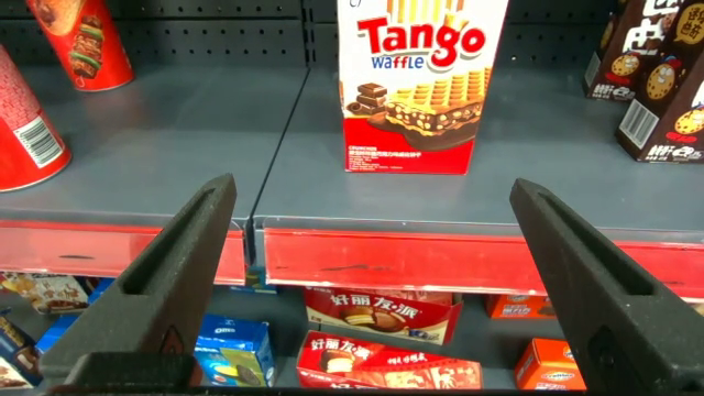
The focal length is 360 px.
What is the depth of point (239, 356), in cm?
50.4
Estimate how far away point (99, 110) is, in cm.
39.8
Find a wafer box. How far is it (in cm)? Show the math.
Location: (417, 83)
Edges: (339, 87), (488, 87)
Apparent size = 488 - 339 = 149 px
Real size ~ 10.3 cm
Depth = focal length * real size / apparent size = 360 * 10.3 / 149 = 24.9 cm
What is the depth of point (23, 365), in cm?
54.4
